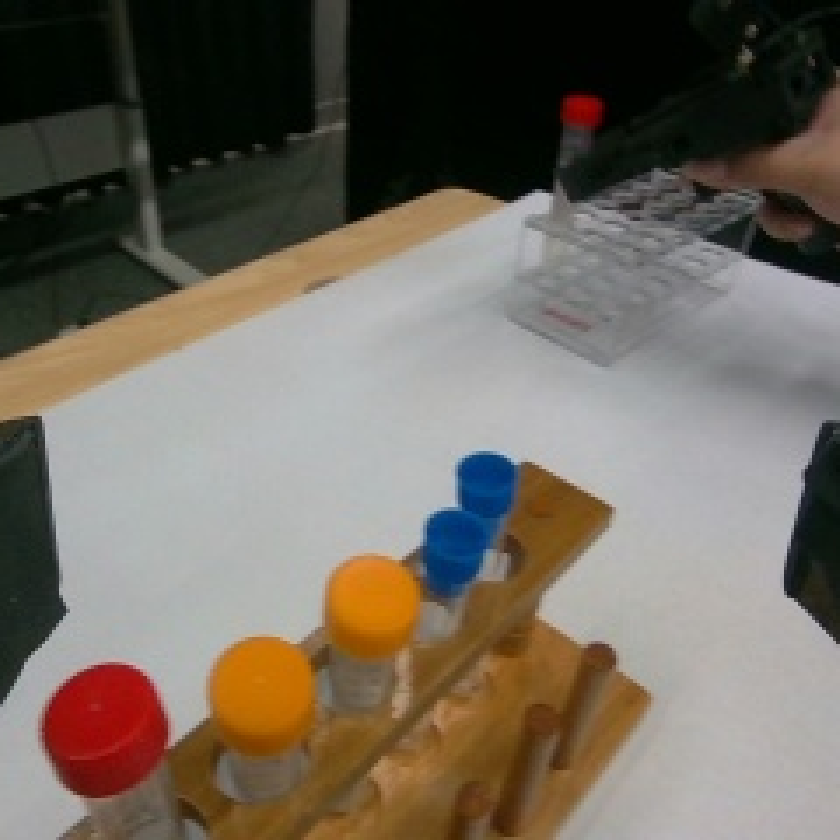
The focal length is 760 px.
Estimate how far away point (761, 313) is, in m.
0.52
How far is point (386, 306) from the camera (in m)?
0.53
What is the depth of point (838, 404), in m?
0.44
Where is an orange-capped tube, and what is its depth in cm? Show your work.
Pixel: (264, 673)
Edges: (215, 719), (313, 719)
Size in pixels = 313 - 215 = 98 px
Real size ≈ 1.8 cm
Depth = focal length × real size / size in pixels = 760 × 1.8 / 98 = 14.0 cm
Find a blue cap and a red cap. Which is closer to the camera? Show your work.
Blue cap: pixel (456, 544), depth ≈ 18.4 cm
Red cap: pixel (106, 726), depth ≈ 12.9 cm
Comparison: 12.9 < 18.4
Closer: red cap
